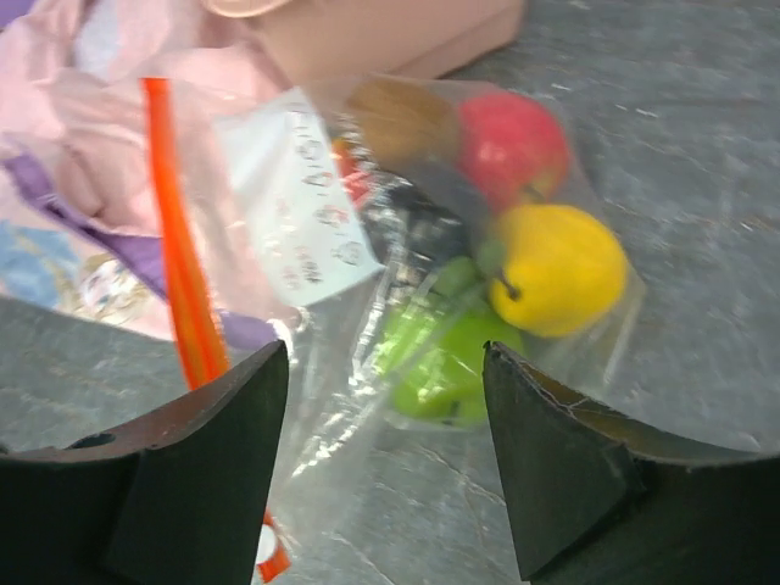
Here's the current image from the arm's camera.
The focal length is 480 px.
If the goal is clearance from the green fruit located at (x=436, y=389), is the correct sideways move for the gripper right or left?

Left.

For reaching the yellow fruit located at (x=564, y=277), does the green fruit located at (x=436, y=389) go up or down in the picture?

Up.

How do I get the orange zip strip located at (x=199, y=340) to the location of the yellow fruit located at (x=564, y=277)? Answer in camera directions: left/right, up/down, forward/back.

15.7 centimetres to the right; 2.6 centimetres up; 3.2 centimetres forward.

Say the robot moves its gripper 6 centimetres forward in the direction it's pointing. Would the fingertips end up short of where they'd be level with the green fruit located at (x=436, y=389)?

Nope.

